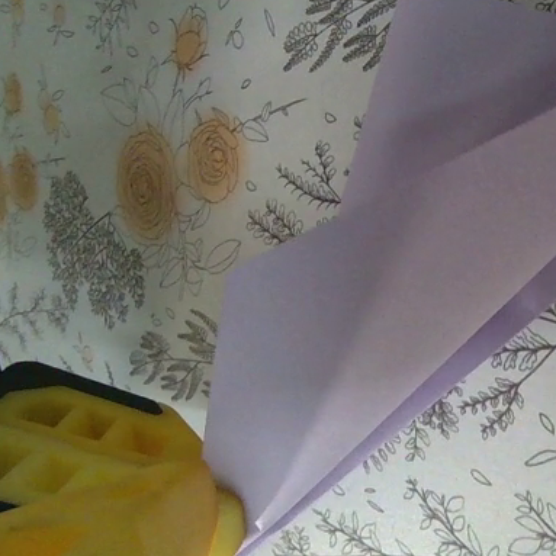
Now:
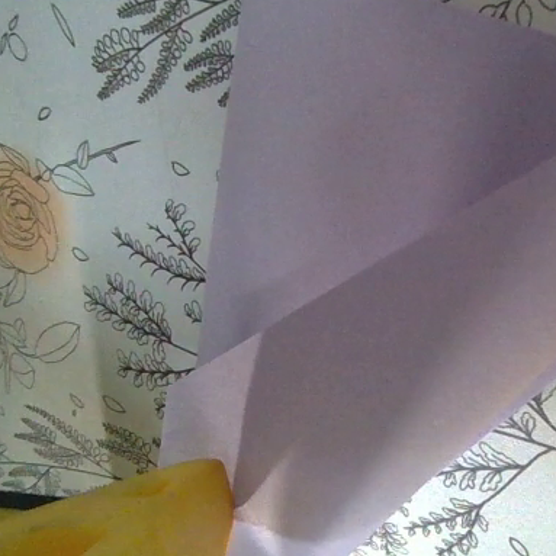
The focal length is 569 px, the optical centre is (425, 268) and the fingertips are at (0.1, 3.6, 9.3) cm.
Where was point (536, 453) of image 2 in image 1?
out of view
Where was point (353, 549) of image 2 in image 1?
[415, 429]
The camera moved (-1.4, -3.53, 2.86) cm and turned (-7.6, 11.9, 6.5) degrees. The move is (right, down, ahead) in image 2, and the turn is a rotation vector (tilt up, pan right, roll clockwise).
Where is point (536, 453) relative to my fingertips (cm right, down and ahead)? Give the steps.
In image 1: out of view, so can't triangulate
Estimated depth ≈ 9.5 cm
Right of the camera = (x - centre x) · depth / focal length = (536 - 425) · 9.5 / 569 = 1.9 cm
Down from the camera = (y - centre y) · depth / focal length = (453 - 268) · 9.5 / 569 = 3.1 cm
Offset = (right, down, depth) - fingertips = (1.9, 3.1, 9.5) - (0.1, 3.6, 9.3) = (1.8, -0.5, 0.2) cm
Between the fingers? yes
